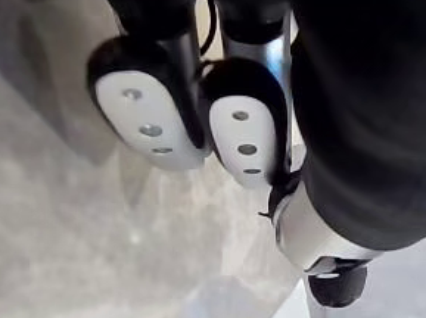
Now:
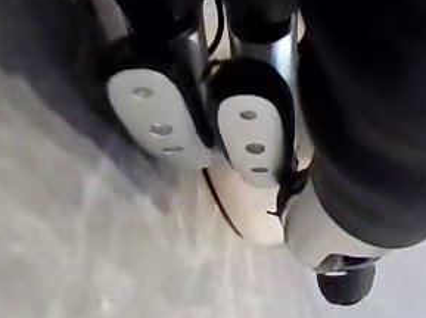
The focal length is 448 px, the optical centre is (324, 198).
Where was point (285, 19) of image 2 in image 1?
on the gripper
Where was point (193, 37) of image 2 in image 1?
on the gripper
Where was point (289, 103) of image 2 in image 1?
on the gripper
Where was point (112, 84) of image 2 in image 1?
on the gripper
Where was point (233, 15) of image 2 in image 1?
on the gripper
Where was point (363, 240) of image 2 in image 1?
on the gripper
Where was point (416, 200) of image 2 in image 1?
on the gripper
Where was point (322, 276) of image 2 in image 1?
on the gripper
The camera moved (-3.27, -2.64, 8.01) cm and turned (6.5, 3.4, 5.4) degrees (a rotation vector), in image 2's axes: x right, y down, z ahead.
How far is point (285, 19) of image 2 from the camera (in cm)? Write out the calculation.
In image 1: it moves with the camera, so can't triangulate
Estimated depth ≈ 8.5 cm
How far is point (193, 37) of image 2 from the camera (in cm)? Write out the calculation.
In image 1: it moves with the camera, so can't triangulate
Estimated depth ≈ 8.9 cm
